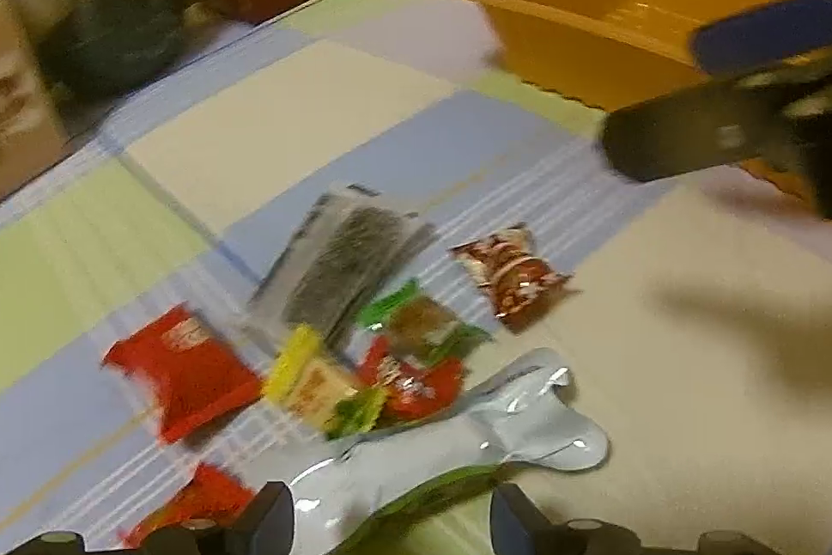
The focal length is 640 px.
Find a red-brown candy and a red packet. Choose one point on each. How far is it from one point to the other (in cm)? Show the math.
Red-brown candy: at (515, 274), depth ≈ 24.0 cm
Red packet: at (180, 373), depth ≈ 23.5 cm
Gap in the image plane ≈ 13.2 cm
Depth gap = 24.0 − 23.5 = 0.5 cm
Straight-line distance = √(gap in the image plane² + depth gap²) = √(13.2² + 0.5²) = 13.2 cm
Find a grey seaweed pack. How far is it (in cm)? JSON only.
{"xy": [339, 265], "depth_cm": 25.4}
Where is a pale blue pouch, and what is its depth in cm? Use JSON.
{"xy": [455, 450], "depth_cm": 19.2}
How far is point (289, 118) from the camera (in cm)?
37.3
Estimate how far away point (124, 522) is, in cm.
21.5
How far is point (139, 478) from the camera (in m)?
0.227
